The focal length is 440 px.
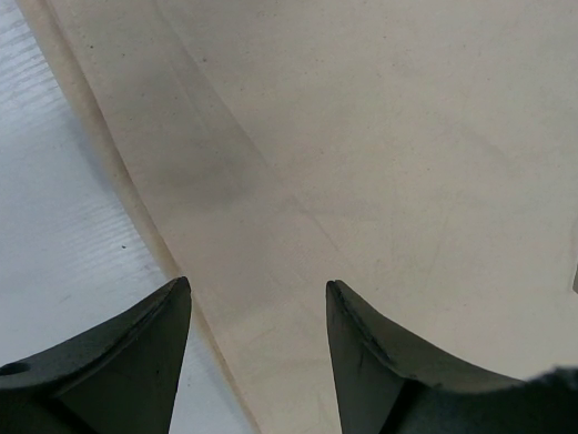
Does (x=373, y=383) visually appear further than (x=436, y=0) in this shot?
No

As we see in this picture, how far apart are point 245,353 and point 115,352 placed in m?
0.170

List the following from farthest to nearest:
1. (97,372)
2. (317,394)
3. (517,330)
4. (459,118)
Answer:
(517,330)
(317,394)
(459,118)
(97,372)

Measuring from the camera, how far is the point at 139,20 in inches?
6.61

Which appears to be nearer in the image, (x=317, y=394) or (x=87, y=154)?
(x=87, y=154)

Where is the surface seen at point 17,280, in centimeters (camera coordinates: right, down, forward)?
(-12.6, 2.9, 19.5)

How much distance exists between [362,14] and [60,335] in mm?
206

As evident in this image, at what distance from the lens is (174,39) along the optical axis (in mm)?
174

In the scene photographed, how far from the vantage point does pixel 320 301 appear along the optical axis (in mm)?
243

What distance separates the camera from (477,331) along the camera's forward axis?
28.9 cm

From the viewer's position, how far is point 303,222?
0.725 ft

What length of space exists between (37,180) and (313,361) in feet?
0.581

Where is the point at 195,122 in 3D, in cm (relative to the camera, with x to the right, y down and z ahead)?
(-4.0, -4.0, 18.8)

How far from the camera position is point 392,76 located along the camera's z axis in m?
0.204

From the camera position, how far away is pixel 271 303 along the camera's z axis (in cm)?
23.5

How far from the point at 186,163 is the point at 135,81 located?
39 millimetres

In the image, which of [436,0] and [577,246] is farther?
[577,246]

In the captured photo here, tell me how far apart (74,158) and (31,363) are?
127mm

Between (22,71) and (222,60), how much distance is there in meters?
0.077

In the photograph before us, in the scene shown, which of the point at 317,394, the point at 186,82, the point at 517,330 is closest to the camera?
the point at 186,82

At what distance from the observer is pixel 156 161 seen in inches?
7.47

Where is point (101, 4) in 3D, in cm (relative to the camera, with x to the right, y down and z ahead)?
(-7.0, -7.9, 16.2)

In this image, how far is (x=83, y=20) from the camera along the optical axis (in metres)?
0.163
